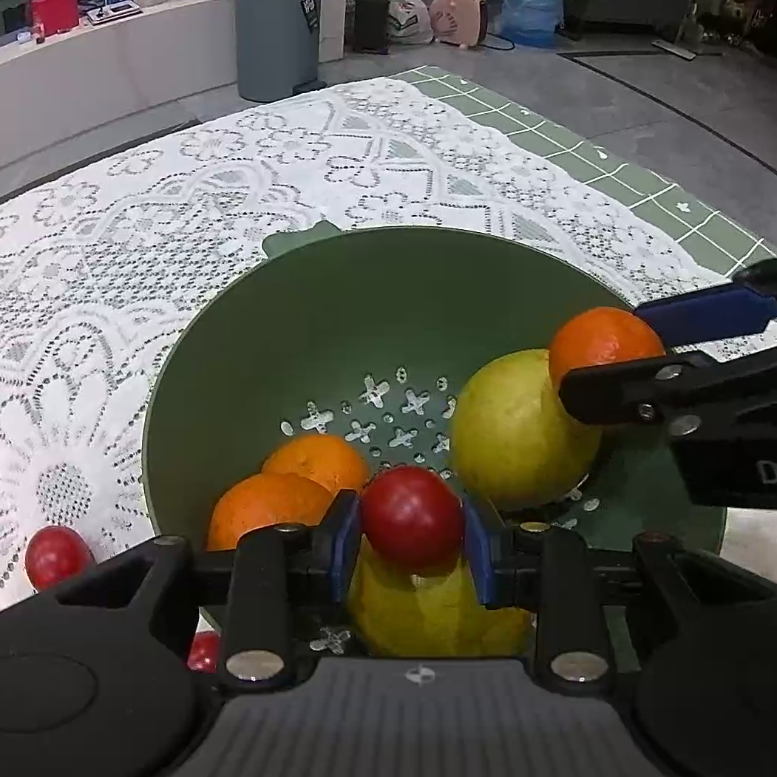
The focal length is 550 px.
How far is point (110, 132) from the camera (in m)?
1.29
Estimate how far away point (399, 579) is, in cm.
15.9
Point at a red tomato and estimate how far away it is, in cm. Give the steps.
Pixel: (414, 522)
Endpoints: (398, 466), (424, 570)
Size in the image = √((424 − 398)² + (570 − 466)²) = 107 px
True size ≈ 2.9 cm
Distance from the camera = focal length × true size ÷ size in the image = 550 × 2.9 ÷ 107 = 14.9 cm
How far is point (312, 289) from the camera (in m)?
0.23
